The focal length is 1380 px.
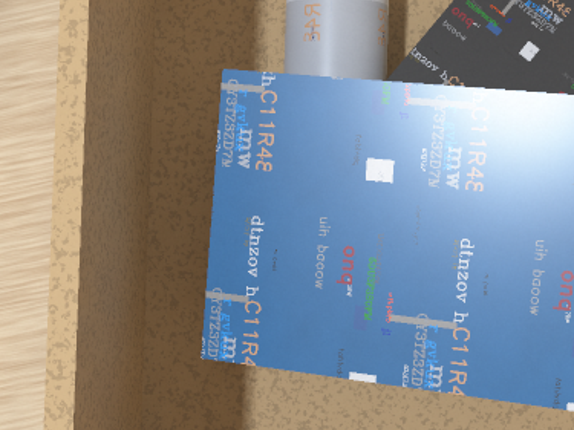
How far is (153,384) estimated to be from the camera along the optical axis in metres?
0.835

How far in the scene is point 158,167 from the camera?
83.8cm

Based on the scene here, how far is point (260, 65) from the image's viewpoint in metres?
0.837

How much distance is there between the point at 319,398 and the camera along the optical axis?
32.70 inches

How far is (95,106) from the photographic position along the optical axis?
64.8cm

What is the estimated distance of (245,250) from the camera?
0.744 m

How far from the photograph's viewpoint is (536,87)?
2.567ft

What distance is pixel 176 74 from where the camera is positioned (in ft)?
2.751

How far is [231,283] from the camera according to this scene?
74.7cm
